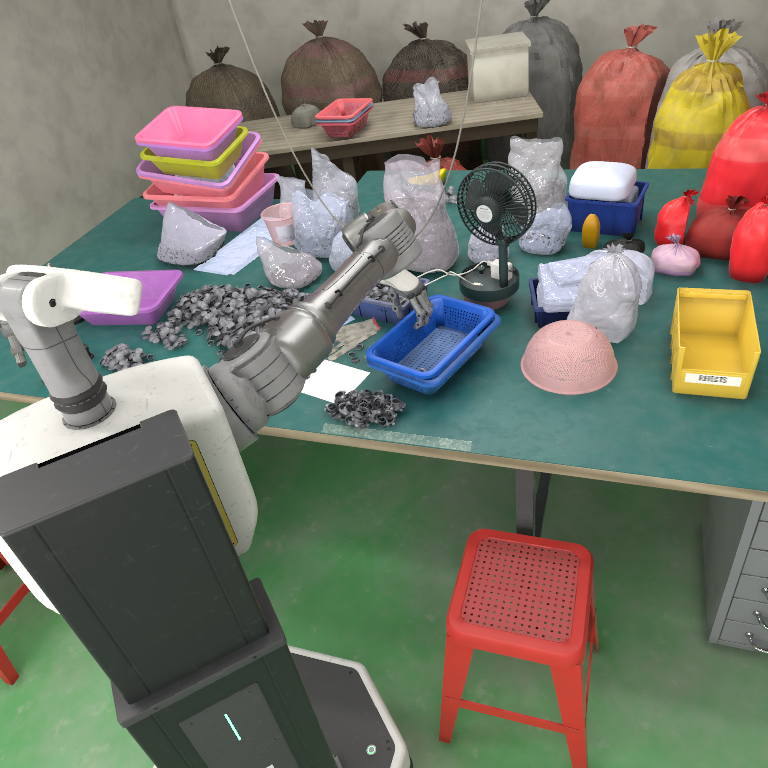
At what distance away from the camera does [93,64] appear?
4.000 metres

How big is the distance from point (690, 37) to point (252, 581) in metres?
4.090

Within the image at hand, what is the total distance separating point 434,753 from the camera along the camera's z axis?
164.0cm

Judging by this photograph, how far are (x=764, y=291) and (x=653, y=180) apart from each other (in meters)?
0.744

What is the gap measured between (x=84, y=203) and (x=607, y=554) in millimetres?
3587

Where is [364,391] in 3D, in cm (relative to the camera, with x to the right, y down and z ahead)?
(-4.5, 1.7, 153.4)

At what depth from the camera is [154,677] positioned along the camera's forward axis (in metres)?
0.870

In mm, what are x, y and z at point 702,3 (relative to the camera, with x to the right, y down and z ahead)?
(1758, -2101, 3680)

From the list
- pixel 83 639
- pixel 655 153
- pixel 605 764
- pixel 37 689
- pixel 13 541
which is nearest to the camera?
pixel 13 541

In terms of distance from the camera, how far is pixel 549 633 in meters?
1.359

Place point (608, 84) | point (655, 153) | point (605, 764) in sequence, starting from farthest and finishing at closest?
point (608, 84) → point (655, 153) → point (605, 764)

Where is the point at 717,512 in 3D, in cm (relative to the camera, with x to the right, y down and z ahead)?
(90.8, 35.0, 181.5)

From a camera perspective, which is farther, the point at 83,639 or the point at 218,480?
the point at 218,480

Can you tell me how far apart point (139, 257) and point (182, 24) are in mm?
3173

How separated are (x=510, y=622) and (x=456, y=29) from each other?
3864 mm

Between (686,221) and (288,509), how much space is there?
60.91 inches

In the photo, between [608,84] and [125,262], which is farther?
[608,84]

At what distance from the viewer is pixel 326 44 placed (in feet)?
11.502

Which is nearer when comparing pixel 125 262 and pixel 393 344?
pixel 393 344

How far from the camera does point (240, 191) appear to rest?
7.452 ft

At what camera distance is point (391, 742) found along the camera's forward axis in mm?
1426

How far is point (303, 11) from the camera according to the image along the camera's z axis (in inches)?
171.59

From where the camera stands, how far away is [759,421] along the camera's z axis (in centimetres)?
134.0
